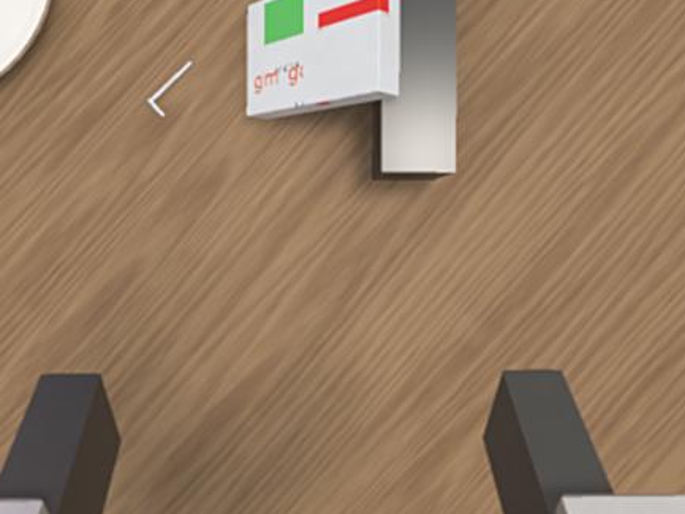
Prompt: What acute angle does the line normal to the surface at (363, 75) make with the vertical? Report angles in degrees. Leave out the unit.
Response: 44

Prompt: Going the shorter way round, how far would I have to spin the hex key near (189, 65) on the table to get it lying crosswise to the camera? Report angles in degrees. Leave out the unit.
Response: 43

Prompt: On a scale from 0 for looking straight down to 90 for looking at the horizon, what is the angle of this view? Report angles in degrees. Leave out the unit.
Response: 4

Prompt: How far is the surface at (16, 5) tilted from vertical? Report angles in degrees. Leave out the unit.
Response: 90

